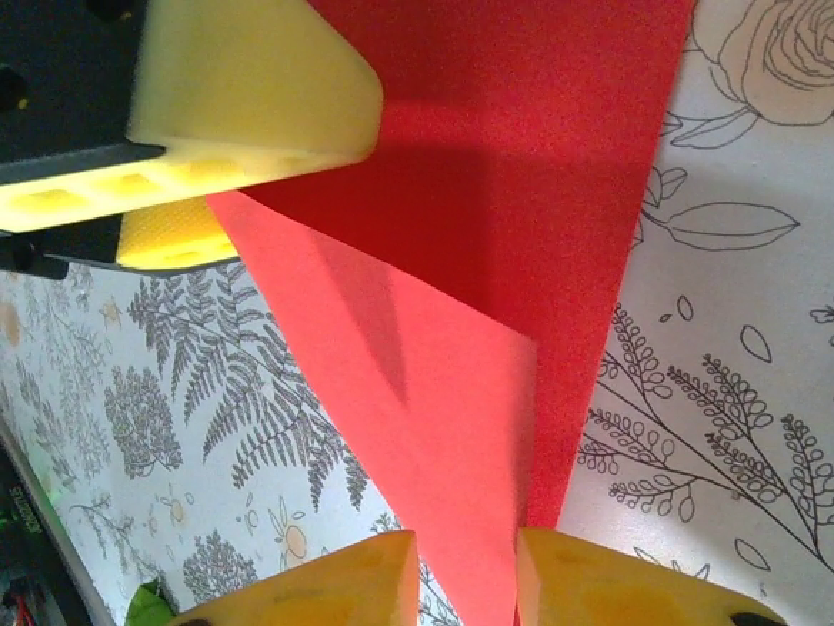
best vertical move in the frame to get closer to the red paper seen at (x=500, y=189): up
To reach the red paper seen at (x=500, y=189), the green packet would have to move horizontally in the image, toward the right.
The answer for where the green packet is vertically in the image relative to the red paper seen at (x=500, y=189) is down.
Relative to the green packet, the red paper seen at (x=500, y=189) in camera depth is closer.
